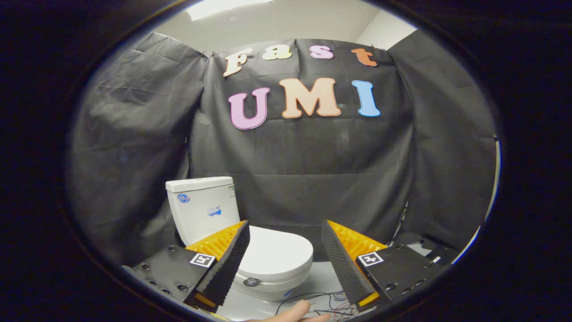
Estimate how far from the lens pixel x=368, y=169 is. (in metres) Depth: 0.792 m.
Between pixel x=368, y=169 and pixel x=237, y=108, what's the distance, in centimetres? My estimate is 91.4 cm.
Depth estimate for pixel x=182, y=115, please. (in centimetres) 71.2 cm or so.
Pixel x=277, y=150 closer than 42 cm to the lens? No
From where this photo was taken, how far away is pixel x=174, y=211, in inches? Roughly 17.7 in.
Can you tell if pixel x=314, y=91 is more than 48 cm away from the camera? Yes
